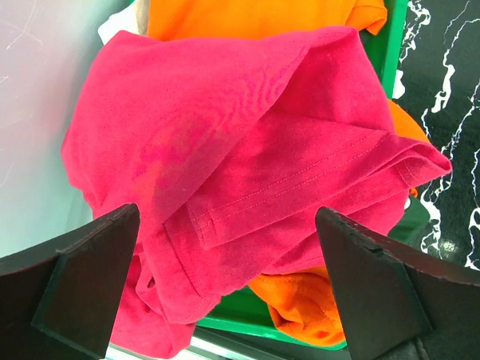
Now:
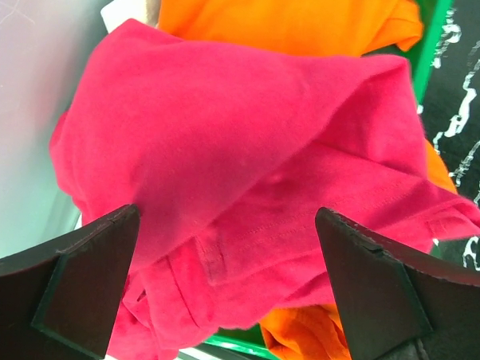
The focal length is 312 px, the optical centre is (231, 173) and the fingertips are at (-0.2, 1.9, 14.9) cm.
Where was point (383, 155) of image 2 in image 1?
[349, 117]
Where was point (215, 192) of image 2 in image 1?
[198, 160]
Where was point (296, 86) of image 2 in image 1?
[256, 59]
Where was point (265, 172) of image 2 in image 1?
[238, 137]
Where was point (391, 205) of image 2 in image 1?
[361, 159]
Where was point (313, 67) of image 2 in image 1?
[271, 42]
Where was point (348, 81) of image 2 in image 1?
[300, 47]
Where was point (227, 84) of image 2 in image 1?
[201, 67]
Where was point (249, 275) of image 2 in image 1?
[240, 239]
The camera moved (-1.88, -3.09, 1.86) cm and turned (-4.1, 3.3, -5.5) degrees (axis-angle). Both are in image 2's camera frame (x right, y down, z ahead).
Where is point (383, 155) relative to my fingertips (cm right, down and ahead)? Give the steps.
In image 1: (349, 117)
Lens distortion: small
With the camera's turn undone = (349, 117) rotated by (4.1, -3.3, 5.5) degrees = (336, 106)
Shift in y = 106 - 155 = -49 px
Pixels from centre = 106 - 173 = -67 px
Depth = (focal length · move down - pixels from centre · move ahead) / shift = (312 · (-3.09) - (-67) · 1.86) / (-49) = (-964.08 - (-124.62)) / (-49) = -839.46 / (-49) = 17.1 cm
Right of the camera = (x - centre x) · depth / focal length = (383 - 231) · 17.1 / 312 = 8.3 cm
Down from the camera = (y - centre y) · depth / focal length = (155 - 173) · 17.1 / 312 = -1.0 cm
Offset = (right, down, depth) - fingertips = (8.3, -1.0, 17.1) - (-0.2, 1.9, 14.9) = (8.5, -2.9, 2.2) cm
Would closing now pinch that exact spot? no
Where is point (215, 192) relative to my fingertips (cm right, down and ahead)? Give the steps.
In image 1: (198, 160)
Lens distortion: small
With the camera's turn undone = (198, 160) rotated by (4.1, -3.3, 5.5) degrees = (182, 133)
Shift in y = 133 - 192 = -59 px
Pixels from centre = 133 - 173 = -40 px
Depth = (focal length · move down - pixels from centre · move ahead) / shift = (312 · (-3.09) - (-40) · 1.86) / (-59) = (-964.08 - (-74.4)) / (-59) = -889.68 / (-59) = 15.1 cm
Right of the camera = (x - centre x) · depth / focal length = (215 - 231) · 15.1 / 312 = -0.8 cm
Down from the camera = (y - centre y) · depth / focal length = (192 - 173) · 15.1 / 312 = 0.9 cm
Offset = (right, down, depth) - fingertips = (-0.8, 0.9, 15.1) - (-0.2, 1.9, 14.9) = (-0.6, -1.0, 0.2) cm
Would closing now pinch that exact spot? maybe
